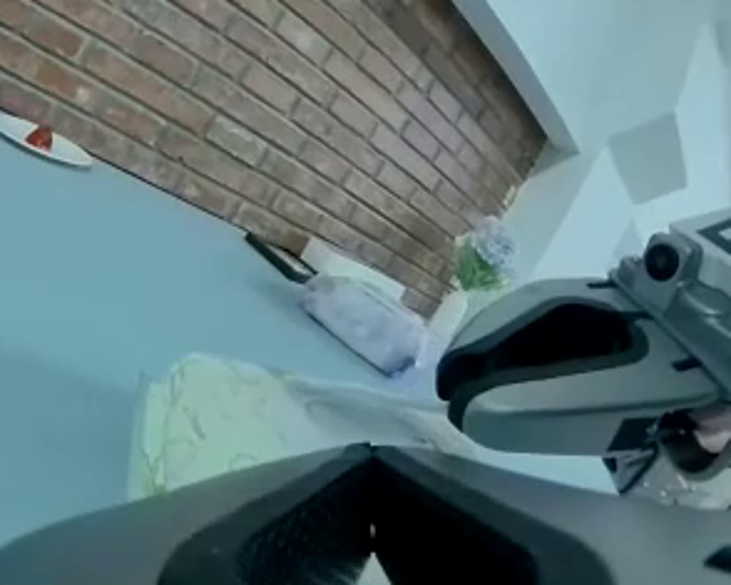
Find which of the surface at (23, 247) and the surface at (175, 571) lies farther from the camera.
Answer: the surface at (23, 247)
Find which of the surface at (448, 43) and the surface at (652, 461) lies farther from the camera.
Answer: the surface at (448, 43)
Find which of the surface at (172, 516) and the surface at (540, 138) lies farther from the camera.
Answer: the surface at (540, 138)
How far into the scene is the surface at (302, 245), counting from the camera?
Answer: roughly 814 mm
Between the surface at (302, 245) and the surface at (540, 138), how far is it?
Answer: roughly 827 mm
